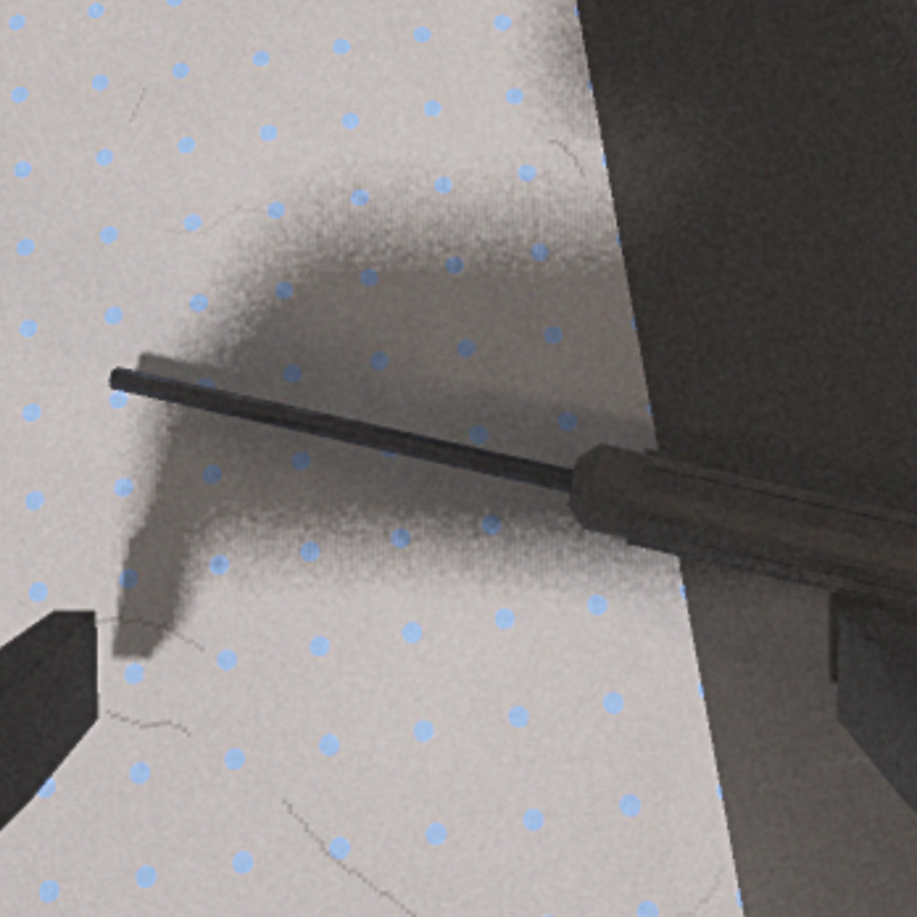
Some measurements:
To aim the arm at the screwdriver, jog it 3.9 centimetres to the right and 2.0 centimetres up.
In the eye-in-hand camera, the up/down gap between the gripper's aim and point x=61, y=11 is 10.4 centimetres up.
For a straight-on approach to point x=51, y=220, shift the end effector 7.3 centimetres to the left and 6.5 centimetres up.
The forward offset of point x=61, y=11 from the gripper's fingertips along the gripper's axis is 5.2 centimetres.
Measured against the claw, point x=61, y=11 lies left.
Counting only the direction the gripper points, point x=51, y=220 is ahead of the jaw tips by 3.9 centimetres.
